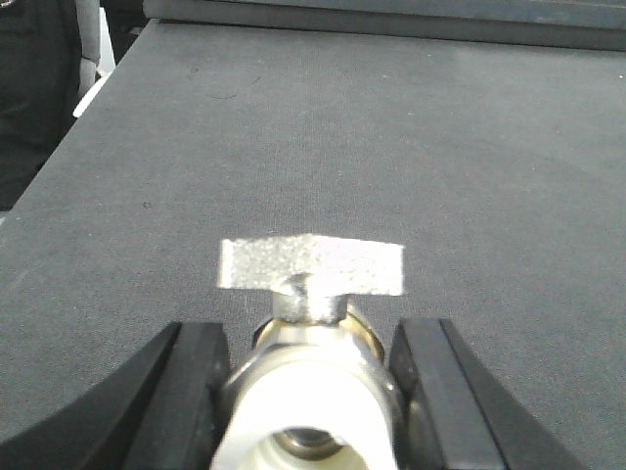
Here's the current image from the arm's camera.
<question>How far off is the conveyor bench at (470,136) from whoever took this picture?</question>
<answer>It's roughly 62.5 cm from the lens.</answer>
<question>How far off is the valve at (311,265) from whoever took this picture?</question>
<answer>It's roughly 11.7 cm from the lens.</answer>
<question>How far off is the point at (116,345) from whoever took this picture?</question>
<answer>It's roughly 35.3 cm from the lens.</answer>
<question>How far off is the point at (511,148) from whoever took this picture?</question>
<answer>It's roughly 60.9 cm from the lens.</answer>
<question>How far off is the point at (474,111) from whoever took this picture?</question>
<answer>It's roughly 68.3 cm from the lens.</answer>
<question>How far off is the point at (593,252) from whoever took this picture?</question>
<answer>It's roughly 46.1 cm from the lens.</answer>
